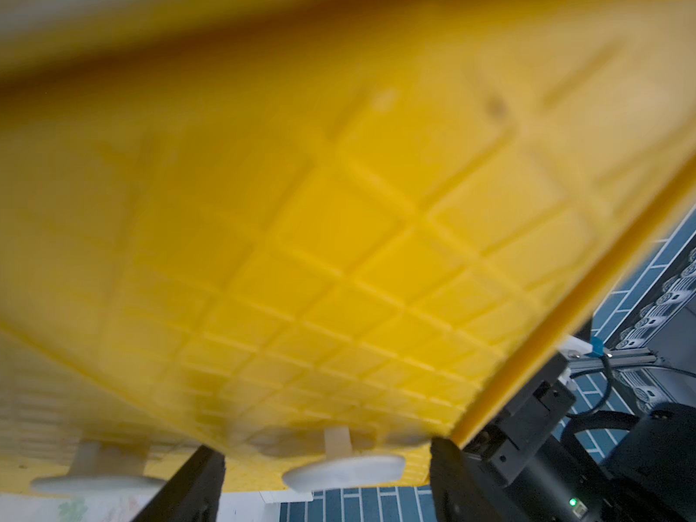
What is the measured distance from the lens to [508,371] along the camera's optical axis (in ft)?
0.240

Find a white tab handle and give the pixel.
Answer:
(344, 469)

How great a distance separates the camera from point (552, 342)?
6.4 centimetres

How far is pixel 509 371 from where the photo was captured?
73 mm

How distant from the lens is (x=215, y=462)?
0.080 metres

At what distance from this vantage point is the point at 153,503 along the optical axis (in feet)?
0.196

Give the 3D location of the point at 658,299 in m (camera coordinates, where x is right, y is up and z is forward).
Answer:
(0.667, -0.079, 0.686)

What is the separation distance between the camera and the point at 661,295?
681 millimetres

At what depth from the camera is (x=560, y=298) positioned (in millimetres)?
61

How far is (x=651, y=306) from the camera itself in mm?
700

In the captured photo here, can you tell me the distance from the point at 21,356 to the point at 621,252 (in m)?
0.115

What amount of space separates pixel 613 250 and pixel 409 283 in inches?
1.40

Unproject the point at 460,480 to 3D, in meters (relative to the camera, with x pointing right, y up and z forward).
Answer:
(0.028, -0.051, 0.072)
